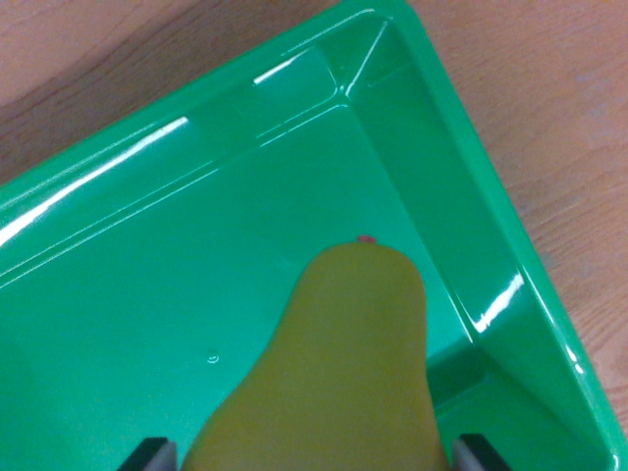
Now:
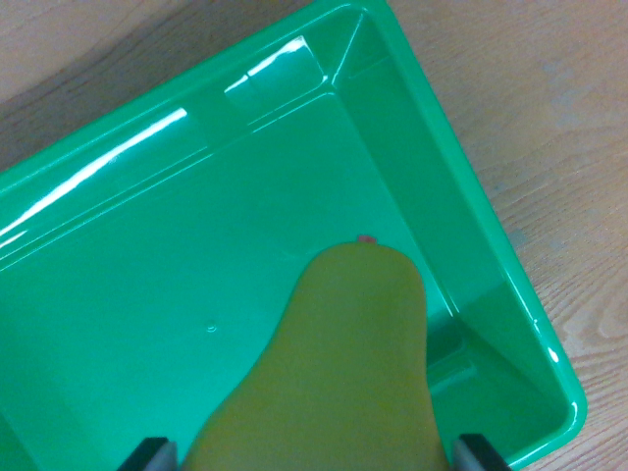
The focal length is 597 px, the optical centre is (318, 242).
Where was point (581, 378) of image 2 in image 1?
[614, 410]
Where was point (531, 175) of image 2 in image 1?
[561, 193]
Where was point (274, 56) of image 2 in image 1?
[285, 67]
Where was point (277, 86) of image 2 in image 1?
[286, 98]
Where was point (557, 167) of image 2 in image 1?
[590, 185]
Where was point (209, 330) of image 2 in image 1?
[210, 360]
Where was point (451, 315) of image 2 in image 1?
[472, 342]
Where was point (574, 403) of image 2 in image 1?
[616, 452]
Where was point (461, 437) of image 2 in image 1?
on the gripper
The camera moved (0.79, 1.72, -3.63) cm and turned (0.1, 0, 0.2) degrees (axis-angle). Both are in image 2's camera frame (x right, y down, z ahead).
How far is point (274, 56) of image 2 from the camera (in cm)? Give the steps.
In image 1: (285, 67)
Lens distortion: small
Corrected for the turn = (285, 67) rotated by (-0.1, 0, -0.2) degrees = (284, 68)
Disparity in y = 68 - 56 = 12 px
Pixels from centre = 68 - 242 = -174 px
Depth = (focal length · move down - pixels from centre · move ahead) / disparity = (597 · 1.72 - (-174) · (-3.63)) / 12 = (1026.84 - 631.62) / 12 = 395.22 / 12 = 32.9 cm
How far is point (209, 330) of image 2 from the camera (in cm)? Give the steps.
In image 1: (210, 360)
Lens distortion: small
Corrected for the turn = (210, 360) rotated by (-0.1, 0, -0.2) degrees = (210, 361)
Disparity in y = 361 - 330 = 31 px
Pixels from centre = 361 - 242 = 119 px
Depth = (focal length · move down - pixels from centre · move ahead) / disparity = (597 · 1.72 - 119 · (-3.63)) / 31 = (1026.84 - (-431.97)) / 31 = 1458.81 / 31 = 47.1 cm
